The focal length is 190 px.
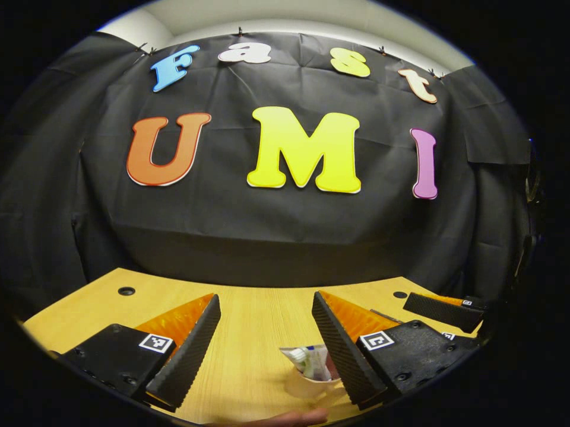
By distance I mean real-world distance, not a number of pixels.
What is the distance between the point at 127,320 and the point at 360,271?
63.8cm

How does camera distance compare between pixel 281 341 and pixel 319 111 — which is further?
pixel 319 111

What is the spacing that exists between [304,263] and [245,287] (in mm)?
182

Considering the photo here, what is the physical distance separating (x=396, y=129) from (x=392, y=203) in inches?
12.41

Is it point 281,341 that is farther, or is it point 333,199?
point 333,199

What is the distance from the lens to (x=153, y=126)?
432 mm

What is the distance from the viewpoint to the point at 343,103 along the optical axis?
515 millimetres

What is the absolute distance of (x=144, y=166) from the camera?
0.430 metres

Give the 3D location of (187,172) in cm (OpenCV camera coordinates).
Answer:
(-26.1, -13.0, 45.7)

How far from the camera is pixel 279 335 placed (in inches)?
11.27

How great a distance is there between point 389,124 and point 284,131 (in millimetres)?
393

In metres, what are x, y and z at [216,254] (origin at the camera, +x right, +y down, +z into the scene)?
(-0.183, 0.126, 0.475)

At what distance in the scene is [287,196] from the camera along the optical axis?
0.497 meters

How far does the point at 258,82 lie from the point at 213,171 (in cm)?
38.1

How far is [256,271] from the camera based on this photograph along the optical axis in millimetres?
497

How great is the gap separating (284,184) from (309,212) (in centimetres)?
10.7

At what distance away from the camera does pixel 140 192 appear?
42.8 centimetres

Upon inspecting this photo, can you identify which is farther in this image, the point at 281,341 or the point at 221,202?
the point at 221,202

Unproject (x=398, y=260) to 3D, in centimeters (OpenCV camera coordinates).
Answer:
(39.9, 17.8, 55.8)

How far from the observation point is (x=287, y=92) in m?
0.492

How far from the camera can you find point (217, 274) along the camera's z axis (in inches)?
18.94
